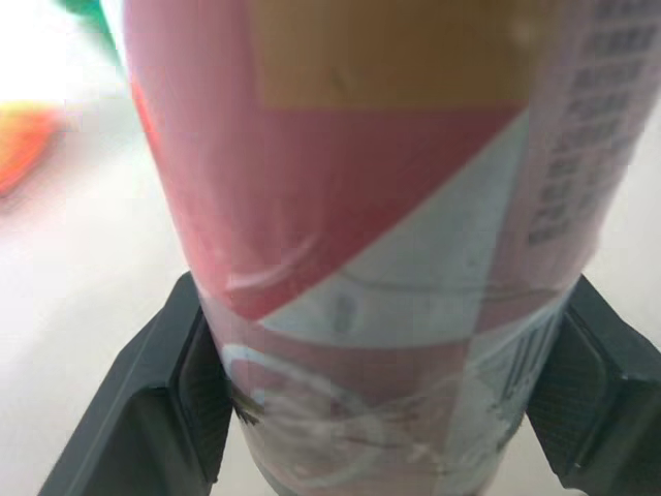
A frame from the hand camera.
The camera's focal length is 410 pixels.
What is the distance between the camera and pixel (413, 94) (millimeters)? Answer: 42mm
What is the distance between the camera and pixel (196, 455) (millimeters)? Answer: 62mm
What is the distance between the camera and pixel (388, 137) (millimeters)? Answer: 44mm
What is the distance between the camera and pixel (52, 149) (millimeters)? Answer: 278mm
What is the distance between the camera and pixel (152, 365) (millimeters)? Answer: 58mm
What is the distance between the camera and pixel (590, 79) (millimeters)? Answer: 46mm
